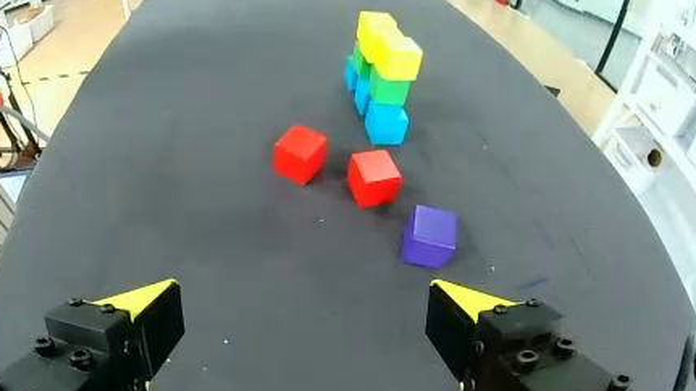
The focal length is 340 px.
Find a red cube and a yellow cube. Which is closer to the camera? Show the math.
Red cube: pixel (373, 176), depth ≈ 24.0 cm
Yellow cube: pixel (401, 60), depth ≈ 27.0 cm
Compare the depths: 24.0 < 27.0
Closer: red cube
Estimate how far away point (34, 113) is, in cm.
148.9
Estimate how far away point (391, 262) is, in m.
0.223
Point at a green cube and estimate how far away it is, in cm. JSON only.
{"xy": [388, 92], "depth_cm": 29.2}
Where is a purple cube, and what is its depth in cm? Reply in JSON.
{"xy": [430, 233], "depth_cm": 20.7}
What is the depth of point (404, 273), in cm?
21.6
